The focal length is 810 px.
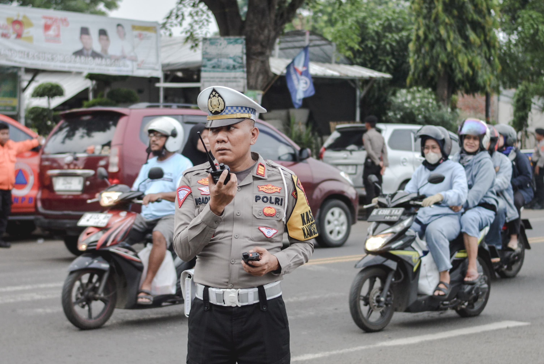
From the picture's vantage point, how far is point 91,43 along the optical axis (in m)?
19.0

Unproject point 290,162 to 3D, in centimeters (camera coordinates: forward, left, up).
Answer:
(1149, -26, 28)

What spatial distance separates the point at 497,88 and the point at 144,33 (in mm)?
12665

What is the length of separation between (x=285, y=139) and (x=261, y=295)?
27.6ft

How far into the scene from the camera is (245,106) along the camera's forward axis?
10.2 feet

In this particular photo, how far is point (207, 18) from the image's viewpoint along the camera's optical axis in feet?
72.4

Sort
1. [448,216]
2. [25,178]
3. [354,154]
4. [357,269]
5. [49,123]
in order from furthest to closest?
1. [49,123]
2. [354,154]
3. [25,178]
4. [357,269]
5. [448,216]

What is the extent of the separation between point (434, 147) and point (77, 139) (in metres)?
5.41

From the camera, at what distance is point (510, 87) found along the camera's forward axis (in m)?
29.3

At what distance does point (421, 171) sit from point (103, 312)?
3016mm

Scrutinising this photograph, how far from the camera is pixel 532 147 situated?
3371cm

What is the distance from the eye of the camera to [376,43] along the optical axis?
2729cm

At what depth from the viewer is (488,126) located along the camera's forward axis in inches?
330

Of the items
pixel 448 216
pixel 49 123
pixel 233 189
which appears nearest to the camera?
pixel 233 189

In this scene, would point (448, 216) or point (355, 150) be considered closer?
point (448, 216)

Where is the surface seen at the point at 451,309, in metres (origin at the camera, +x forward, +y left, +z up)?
(7.29, -1.61, -1.15)

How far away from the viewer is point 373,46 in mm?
27085

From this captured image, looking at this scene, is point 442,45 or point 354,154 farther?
point 442,45

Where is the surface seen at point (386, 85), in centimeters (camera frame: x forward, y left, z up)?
(2661, -376, 317)

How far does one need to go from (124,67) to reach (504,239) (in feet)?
41.5

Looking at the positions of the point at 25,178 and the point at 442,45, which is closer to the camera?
the point at 25,178

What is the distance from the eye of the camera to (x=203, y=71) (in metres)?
17.3

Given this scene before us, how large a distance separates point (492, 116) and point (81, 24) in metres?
25.2
